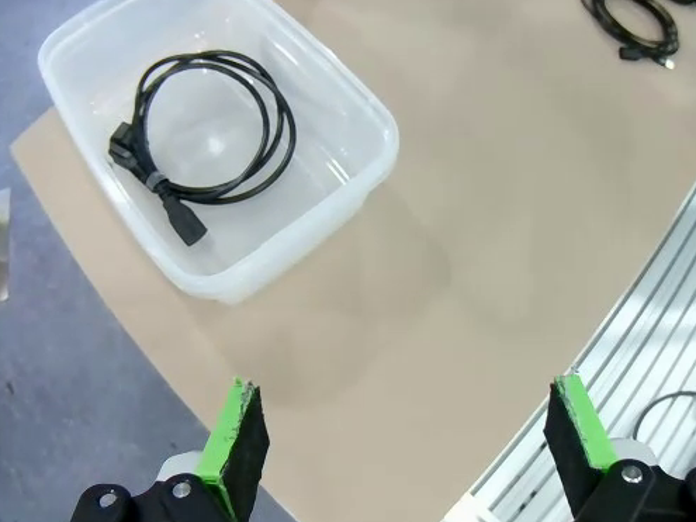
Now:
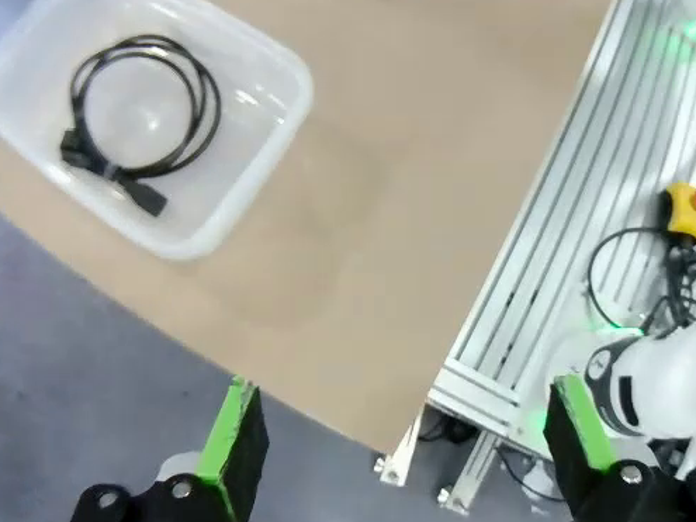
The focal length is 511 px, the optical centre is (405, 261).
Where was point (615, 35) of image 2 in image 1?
out of view
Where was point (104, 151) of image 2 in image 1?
[154, 157]
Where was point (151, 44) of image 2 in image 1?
[237, 63]
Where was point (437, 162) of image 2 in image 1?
[509, 274]
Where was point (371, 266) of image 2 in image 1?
[410, 369]
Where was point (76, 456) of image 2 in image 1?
[43, 465]
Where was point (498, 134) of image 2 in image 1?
[579, 259]
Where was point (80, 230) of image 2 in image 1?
[106, 233]
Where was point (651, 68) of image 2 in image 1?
out of view
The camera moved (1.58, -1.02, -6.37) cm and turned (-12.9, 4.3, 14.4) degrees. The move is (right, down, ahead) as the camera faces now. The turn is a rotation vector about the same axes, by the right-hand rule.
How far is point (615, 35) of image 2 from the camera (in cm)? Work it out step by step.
In image 1: out of view, so can't triangulate
Depth by eye: about 80.4 cm
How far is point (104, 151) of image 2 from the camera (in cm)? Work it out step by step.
In image 1: (154, 157)
Lens distortion: too large to triangulate
Depth by eye: about 48.2 cm
